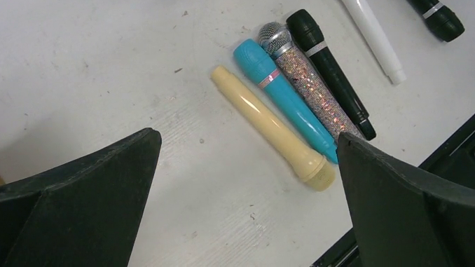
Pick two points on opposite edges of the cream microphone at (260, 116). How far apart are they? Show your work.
True span ≈ 23.2 cm
Endpoints: (214, 70), (329, 185)
Span in pixels = √((329 − 214)² + (185 − 70)²) = 163 px
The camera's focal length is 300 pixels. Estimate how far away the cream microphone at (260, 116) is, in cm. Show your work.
Depth = focal length × true span ÷ span in pixels = 300 × 23.2 ÷ 163 = 42.7 cm
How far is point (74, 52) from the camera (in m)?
0.420
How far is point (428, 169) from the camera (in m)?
0.519
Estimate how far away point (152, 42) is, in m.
0.448
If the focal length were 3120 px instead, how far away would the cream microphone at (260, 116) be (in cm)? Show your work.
Depth = focal length × true span ÷ span in pixels = 3120 × 23.2 ÷ 163 = 444.1 cm
